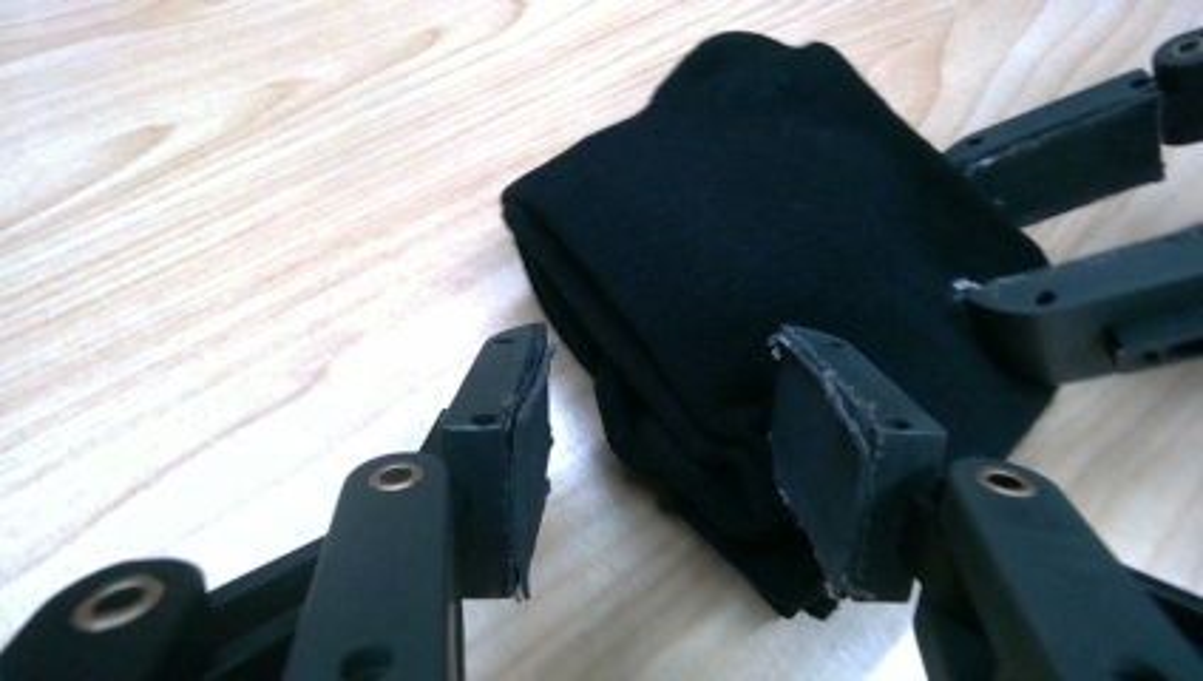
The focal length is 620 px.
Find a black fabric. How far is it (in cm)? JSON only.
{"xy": [758, 211], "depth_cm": 10.5}
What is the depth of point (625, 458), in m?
0.112
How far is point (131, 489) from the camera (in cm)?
11.2
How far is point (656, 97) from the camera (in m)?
0.135
